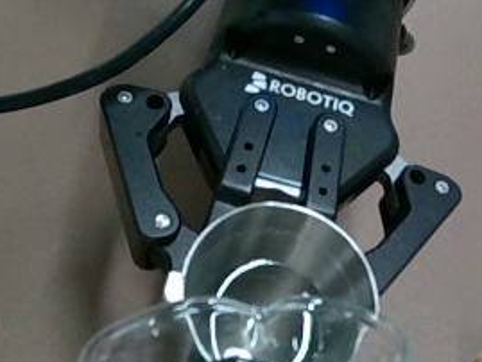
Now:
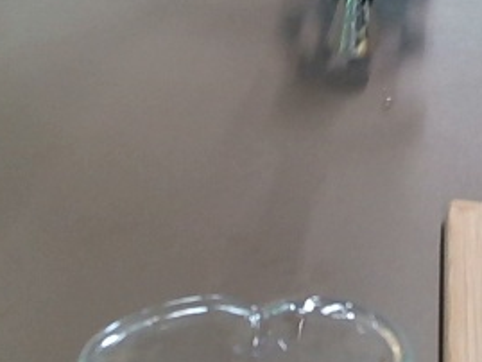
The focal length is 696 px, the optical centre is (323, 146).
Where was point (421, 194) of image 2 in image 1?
[429, 316]
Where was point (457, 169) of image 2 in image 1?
[474, 267]
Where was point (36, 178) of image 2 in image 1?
out of view
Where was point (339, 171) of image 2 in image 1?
hidden
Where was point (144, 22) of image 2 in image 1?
out of view
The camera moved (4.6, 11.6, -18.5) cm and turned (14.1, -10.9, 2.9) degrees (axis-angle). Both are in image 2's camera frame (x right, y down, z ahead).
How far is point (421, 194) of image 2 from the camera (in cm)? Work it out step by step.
Same point in image 1: (429, 316)
Lens distortion: small
With the camera's turn undone = (429, 316) rotated by (-14.1, 10.9, -2.9) degrees = (604, 519)
Parallax in y = 519 - 194 = 325 px
Pixels from centre = 519 - 146 = 373 px
Depth = (focal length * move down - pixels from centre * move ahead) / parallax = (696 * 11.6 - 373 * (-18.5)) / 325 = (8073.6 - (-6900.5)) / 325 = 14974.1 / 325 = 46.1 cm
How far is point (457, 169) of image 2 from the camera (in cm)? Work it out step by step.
Same point in image 1: (474, 267)
Lens distortion: small
With the camera's turn undone = (474, 267) rotated by (-14.1, 10.9, -2.9) degrees = (652, 458)
Parallax in y = 458 - 169 = 289 px
Pixels from centre = 458 - 146 = 312 px
Depth = (focal length * move down - pixels from centre * move ahead) / parallax = (696 * 11.6 - 312 * (-18.5)) / 289 = (8073.6 - (-5772)) / 289 = 13845.6 / 289 = 47.9 cm
